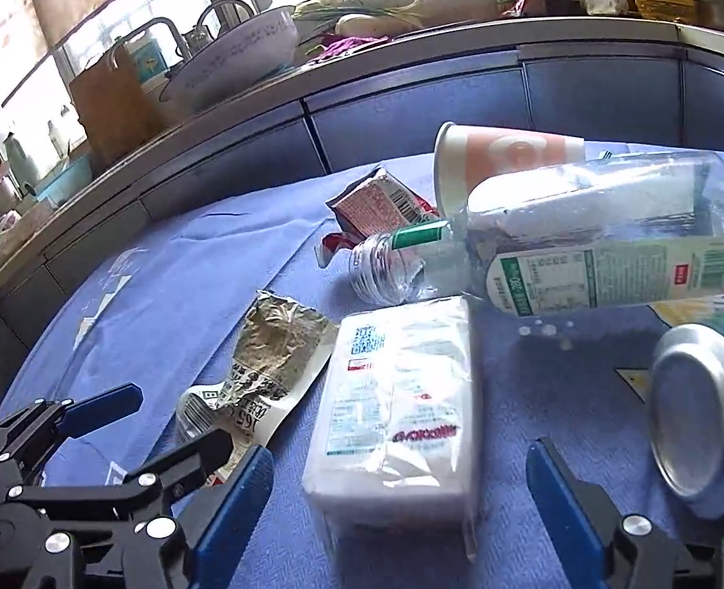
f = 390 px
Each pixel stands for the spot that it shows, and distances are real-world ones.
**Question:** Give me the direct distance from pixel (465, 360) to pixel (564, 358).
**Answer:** My estimate is 0.057m.

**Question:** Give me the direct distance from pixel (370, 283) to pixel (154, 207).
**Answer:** My estimate is 0.681m.

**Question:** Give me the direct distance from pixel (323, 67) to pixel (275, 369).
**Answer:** My estimate is 0.564m.

